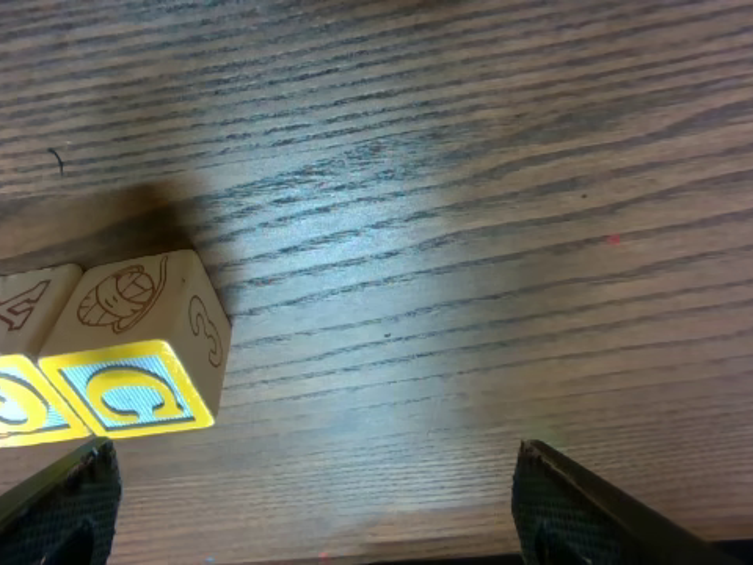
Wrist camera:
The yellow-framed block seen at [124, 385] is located 44 millimeters from the end effector's fingertips.
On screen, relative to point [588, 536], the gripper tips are higher.
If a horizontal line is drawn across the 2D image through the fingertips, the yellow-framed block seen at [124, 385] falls above it.
